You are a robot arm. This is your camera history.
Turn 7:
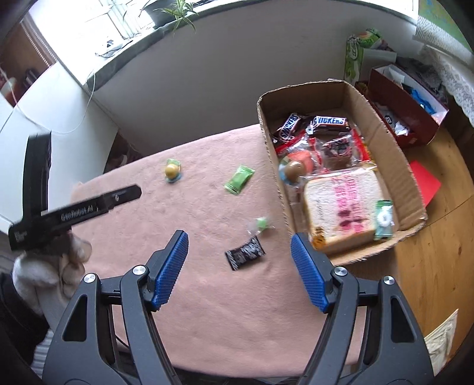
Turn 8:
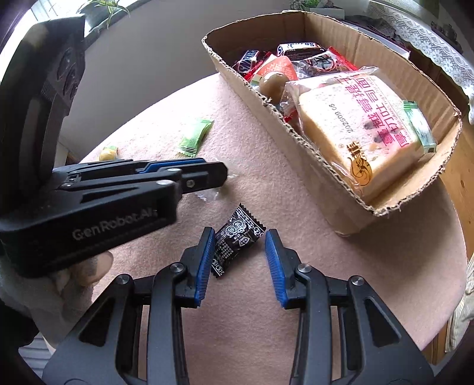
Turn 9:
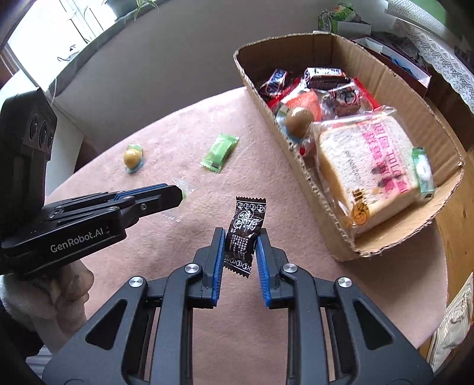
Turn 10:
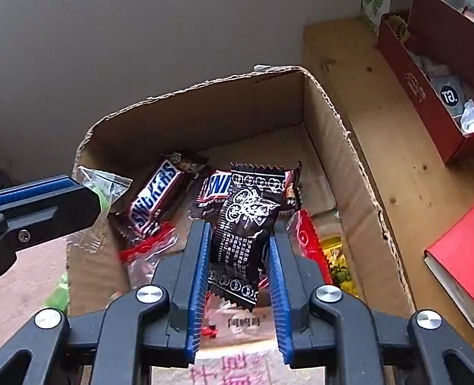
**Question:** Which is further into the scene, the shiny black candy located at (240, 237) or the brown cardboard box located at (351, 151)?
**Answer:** The brown cardboard box

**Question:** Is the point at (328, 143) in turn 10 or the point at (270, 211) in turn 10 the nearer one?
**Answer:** The point at (270, 211) in turn 10

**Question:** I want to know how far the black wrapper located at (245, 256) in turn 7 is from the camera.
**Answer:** About 226 mm

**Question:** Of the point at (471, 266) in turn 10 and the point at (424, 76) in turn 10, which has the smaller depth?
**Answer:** The point at (471, 266) in turn 10

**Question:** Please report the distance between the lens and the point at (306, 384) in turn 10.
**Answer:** About 152 mm

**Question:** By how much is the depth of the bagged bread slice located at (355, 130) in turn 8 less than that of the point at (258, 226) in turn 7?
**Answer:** 145 mm

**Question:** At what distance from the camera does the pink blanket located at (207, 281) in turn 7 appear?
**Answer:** About 230 mm

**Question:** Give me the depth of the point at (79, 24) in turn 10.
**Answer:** About 559 mm

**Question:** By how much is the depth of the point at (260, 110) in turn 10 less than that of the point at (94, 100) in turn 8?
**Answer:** 232 mm

